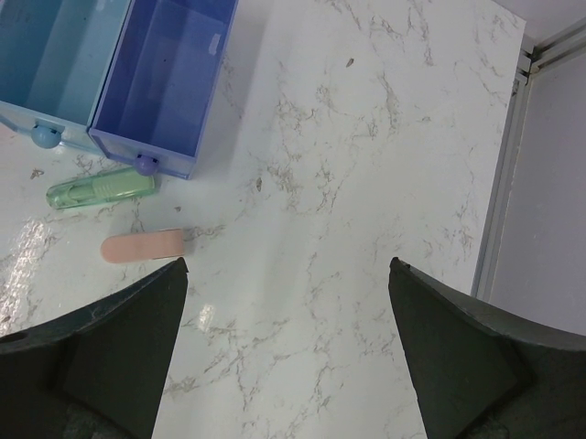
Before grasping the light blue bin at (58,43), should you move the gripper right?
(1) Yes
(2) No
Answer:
2
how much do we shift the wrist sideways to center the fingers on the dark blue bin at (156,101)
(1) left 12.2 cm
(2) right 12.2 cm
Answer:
1
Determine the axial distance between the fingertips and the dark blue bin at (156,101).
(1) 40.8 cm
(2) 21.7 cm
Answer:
2
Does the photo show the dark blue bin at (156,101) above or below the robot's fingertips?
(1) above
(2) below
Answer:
1
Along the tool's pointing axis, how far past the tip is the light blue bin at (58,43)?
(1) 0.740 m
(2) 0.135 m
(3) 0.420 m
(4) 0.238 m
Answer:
4
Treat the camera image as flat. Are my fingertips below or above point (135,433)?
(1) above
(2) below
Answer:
1
